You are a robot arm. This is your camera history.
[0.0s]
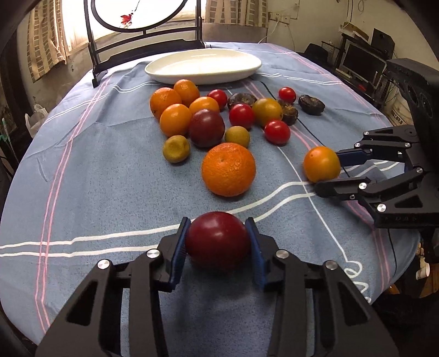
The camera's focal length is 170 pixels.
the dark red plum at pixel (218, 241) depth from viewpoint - 8.7 cm
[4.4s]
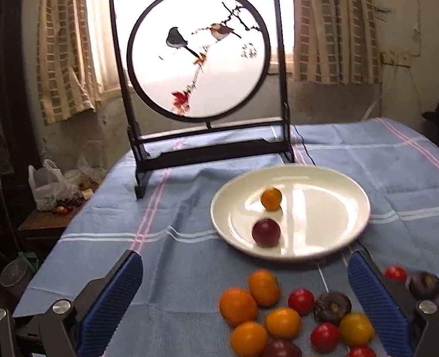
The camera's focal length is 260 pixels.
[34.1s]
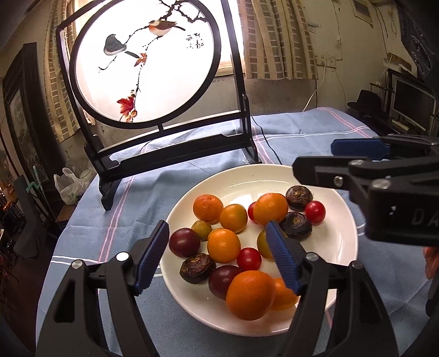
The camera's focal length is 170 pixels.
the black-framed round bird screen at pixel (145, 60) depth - 22.5 cm
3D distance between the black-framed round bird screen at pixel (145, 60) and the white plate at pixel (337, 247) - 41.2 cm
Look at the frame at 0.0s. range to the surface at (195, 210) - 13.3 cm
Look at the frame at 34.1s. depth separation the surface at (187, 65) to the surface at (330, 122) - 20.0 cm
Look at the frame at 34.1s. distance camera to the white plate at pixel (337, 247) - 15.8 cm
